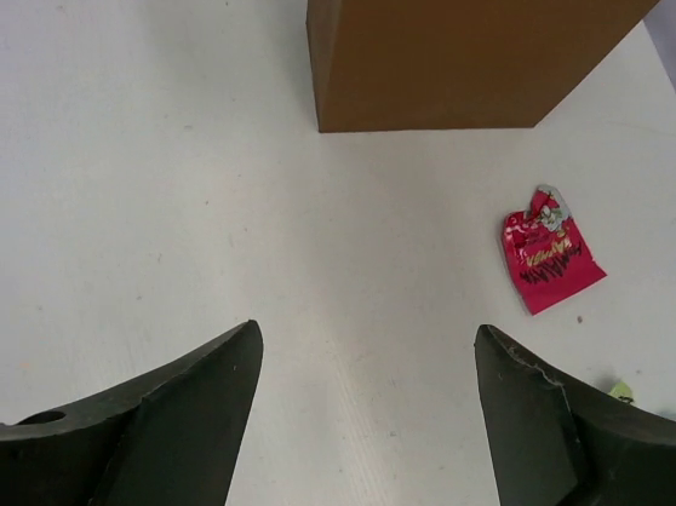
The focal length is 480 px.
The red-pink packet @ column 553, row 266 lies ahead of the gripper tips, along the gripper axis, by 20.2 centimeters.
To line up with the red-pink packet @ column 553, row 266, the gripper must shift right.
